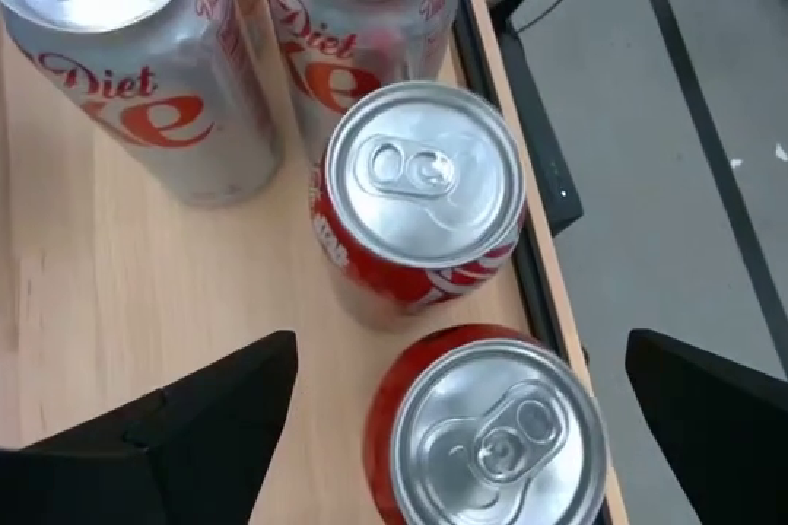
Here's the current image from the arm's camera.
How far do the fingertips need to slide left or right to match up with the red can at pixel (492, 423)?
right: 0.6 centimetres
Going by the picture from the wrist, should the gripper shift up or shift down to point at the red can at pixel (492, 423)?
down
How far does the camera sit from the red can at pixel (492, 423)?
~11.5 centimetres
